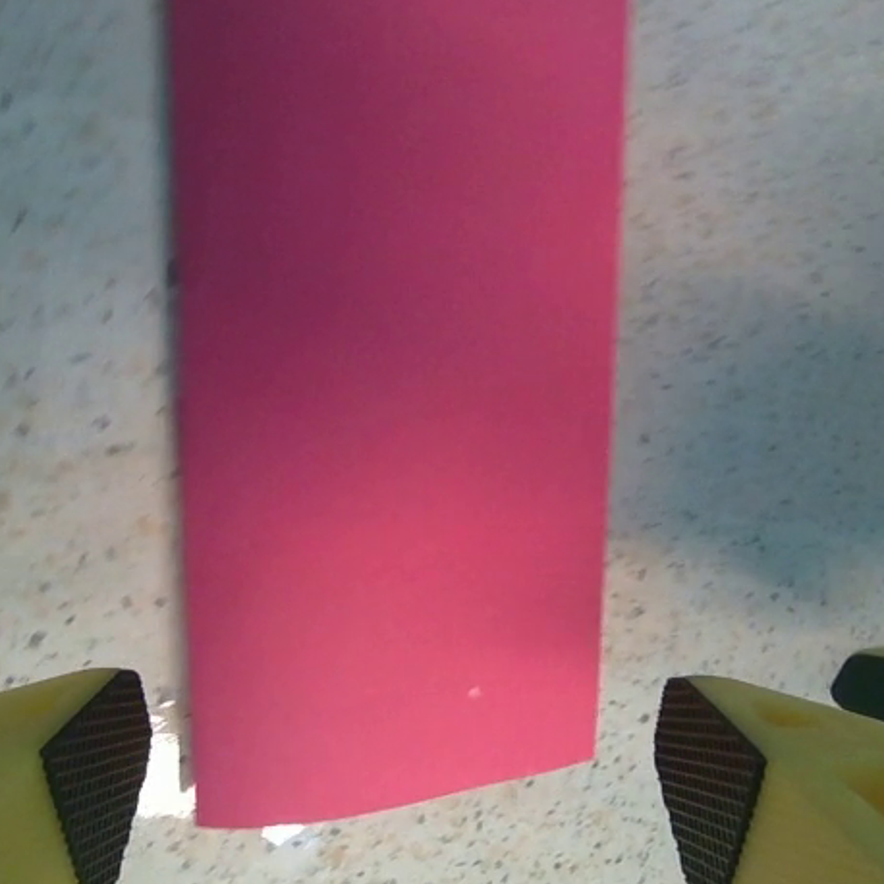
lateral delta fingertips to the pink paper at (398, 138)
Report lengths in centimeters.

0.2 cm to the left

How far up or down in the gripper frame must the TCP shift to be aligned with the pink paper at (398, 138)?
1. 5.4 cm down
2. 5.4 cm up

2. 5.4 cm up

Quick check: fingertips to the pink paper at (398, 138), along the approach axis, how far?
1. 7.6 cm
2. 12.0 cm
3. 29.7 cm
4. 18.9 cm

2. 12.0 cm

